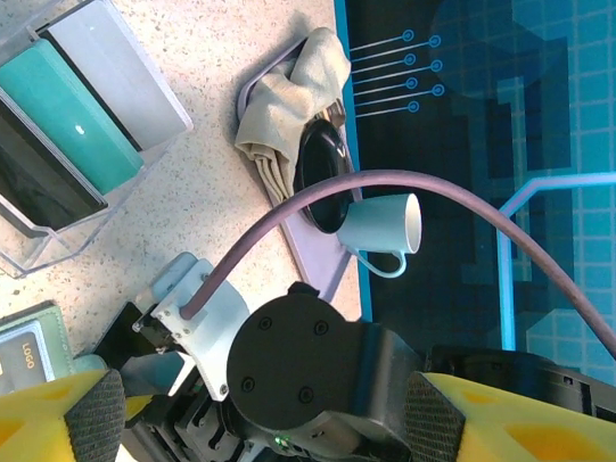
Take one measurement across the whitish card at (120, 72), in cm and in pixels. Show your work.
True size ≈ 8.5 cm
Opposite edges: (75, 9), (167, 138)
Apparent size = √((167 - 75)² + (138 - 9)²) = 158 px
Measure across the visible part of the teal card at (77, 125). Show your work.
True size ≈ 8.3 cm
Opposite edges: (17, 56), (124, 180)
Apparent size = √((124 - 17)² + (180 - 56)²) = 164 px
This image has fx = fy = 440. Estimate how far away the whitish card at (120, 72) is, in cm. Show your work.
Distance = focal length · true size / apparent size = 440 · 8.5 / 158 = 23.7 cm
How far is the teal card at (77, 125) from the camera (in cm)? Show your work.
Distance = focal length · true size / apparent size = 440 · 8.3 / 164 = 22.3 cm
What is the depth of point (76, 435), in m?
0.07
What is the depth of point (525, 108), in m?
0.63
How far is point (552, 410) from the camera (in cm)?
7.0
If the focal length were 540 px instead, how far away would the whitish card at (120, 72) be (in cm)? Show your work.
Distance = focal length · true size / apparent size = 540 · 8.5 / 158 = 29.1 cm
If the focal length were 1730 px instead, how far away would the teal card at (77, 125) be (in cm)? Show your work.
Distance = focal length · true size / apparent size = 1730 · 8.3 / 164 = 87.6 cm
